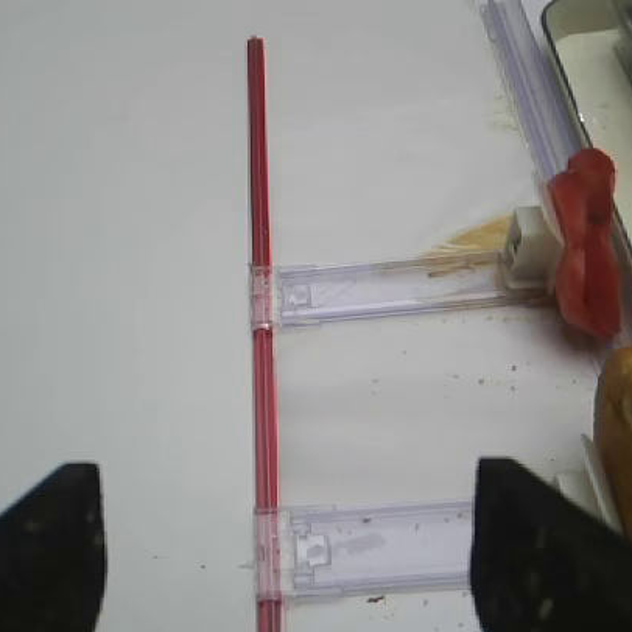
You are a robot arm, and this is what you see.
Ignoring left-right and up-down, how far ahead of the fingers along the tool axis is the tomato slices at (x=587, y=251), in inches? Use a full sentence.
To be level with the tomato slices at (x=587, y=251), the gripper must still advance 9.1 in.
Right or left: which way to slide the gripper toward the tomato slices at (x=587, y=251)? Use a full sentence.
Relative to the end effector, the tomato slices at (x=587, y=251) falls on the right.
